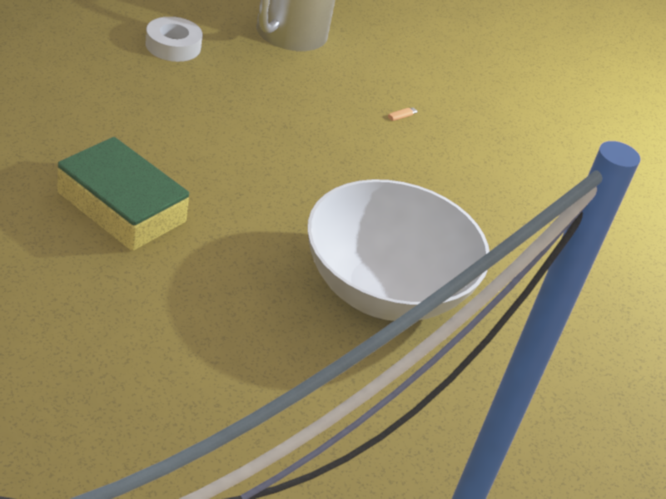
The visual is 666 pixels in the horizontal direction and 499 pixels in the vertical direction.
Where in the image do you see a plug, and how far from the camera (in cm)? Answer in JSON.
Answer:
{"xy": [401, 114], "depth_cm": 119.2}

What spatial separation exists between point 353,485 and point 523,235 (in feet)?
1.31

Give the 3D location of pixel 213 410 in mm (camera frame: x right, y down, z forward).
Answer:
(-93, 125, 852)

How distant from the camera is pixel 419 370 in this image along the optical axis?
509 mm

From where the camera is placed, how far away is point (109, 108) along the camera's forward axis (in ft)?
3.66

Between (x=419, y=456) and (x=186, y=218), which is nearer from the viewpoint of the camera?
(x=419, y=456)

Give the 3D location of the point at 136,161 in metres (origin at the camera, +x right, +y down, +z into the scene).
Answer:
(-0.180, -0.080, 1.003)

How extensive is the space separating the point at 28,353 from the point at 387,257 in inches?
13.22

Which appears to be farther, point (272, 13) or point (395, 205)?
point (272, 13)

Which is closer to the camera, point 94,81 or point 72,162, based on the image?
point 72,162

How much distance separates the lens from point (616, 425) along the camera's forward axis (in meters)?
0.92

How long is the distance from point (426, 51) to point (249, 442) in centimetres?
63.8

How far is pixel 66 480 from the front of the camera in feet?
2.56

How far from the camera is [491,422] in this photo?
58.9 centimetres

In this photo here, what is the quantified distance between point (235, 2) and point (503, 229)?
1.514 feet

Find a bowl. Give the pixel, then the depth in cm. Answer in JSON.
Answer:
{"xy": [392, 246], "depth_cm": 102.1}

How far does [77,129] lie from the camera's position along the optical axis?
3.549ft

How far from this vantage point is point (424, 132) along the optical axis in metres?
1.18

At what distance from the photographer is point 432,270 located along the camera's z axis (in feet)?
3.30
